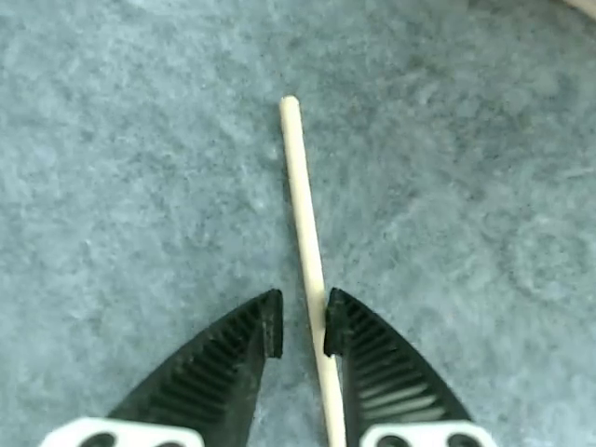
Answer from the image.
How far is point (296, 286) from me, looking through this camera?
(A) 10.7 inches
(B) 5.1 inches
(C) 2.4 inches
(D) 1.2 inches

(B)

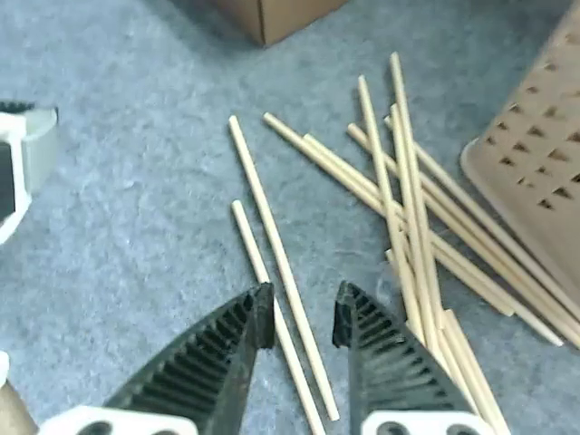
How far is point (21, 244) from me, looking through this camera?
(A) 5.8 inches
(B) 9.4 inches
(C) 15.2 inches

(B)

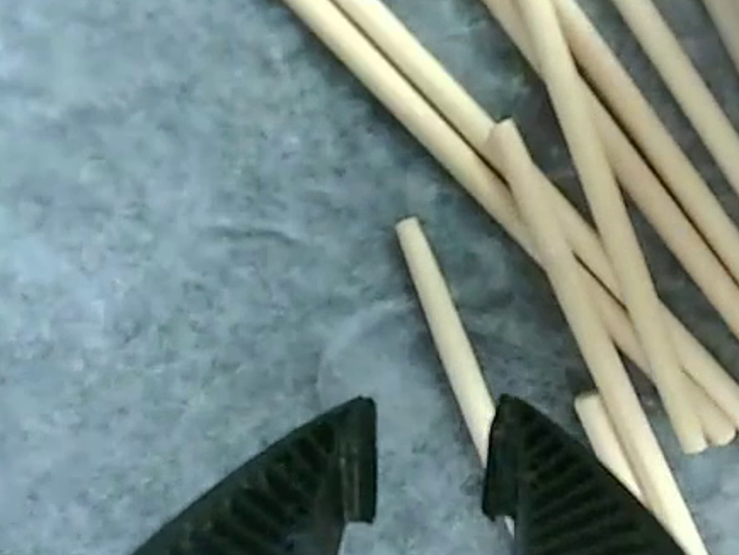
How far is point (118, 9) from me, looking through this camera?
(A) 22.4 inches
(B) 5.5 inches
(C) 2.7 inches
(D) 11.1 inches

(B)

